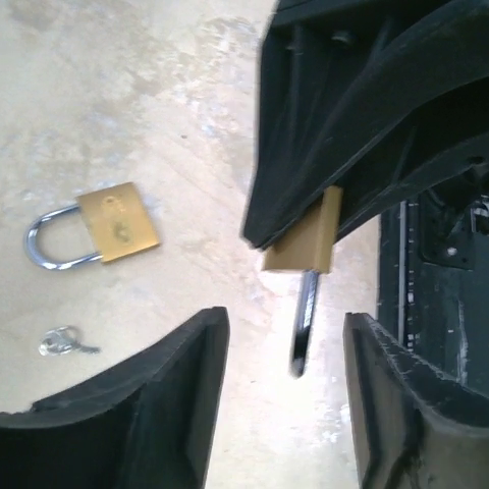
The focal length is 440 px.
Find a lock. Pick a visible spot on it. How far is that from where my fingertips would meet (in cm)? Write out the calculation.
Where the fingertips would meet: pixel (285, 319), depth ≈ 14.8 cm
Lock: pixel (111, 208), depth ≈ 38.9 cm
Forward = object depth - fingertip depth = 38.9 - 14.8 = 24.1 cm
Right of the fingertips ≈ -16.7 cm
Down from the fingertips ≈ -5.8 cm
Straight-line distance = √(forward² + right² + down²) = √(24.1² + (-16.7)² + (-5.8)²) = 29.9 cm
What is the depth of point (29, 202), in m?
0.384
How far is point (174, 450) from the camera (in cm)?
9.1
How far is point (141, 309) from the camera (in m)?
0.383
